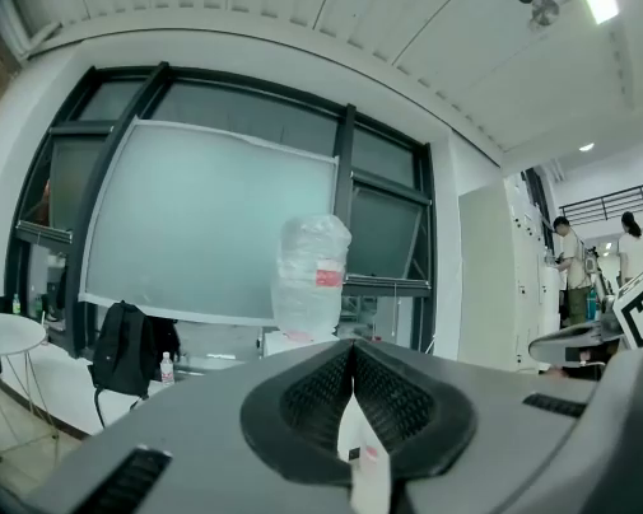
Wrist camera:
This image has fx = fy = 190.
- depth to the spot at <196, 355>: 1.10 meters
- distance to the spot at <481, 174> minus distance to the spot at <268, 197>: 0.28 meters
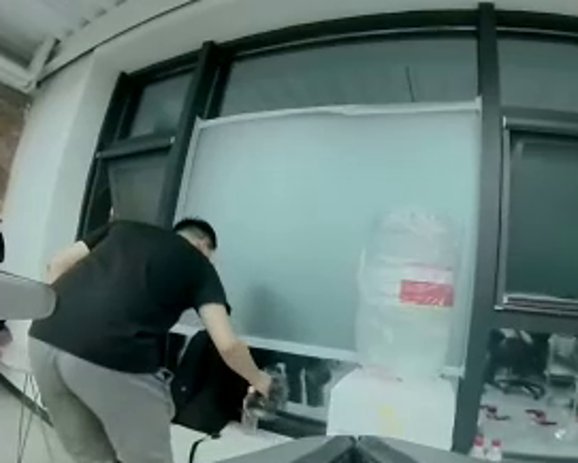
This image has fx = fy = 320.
- depth to the spot at <559, 190>: 1.09 meters
- distance to the spot at <453, 197> minus distance to the spot at <478, 297>: 0.22 meters
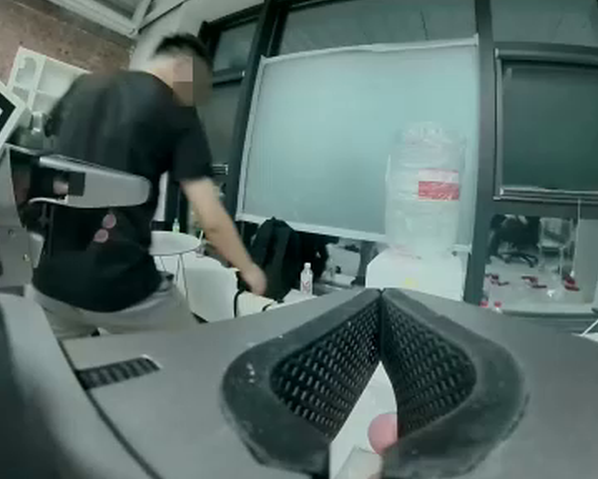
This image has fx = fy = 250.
- depth to the spot at <454, 311>: 0.08 meters
- distance to the spot at <314, 278> minus distance to the spot at <595, 202>: 1.12 meters
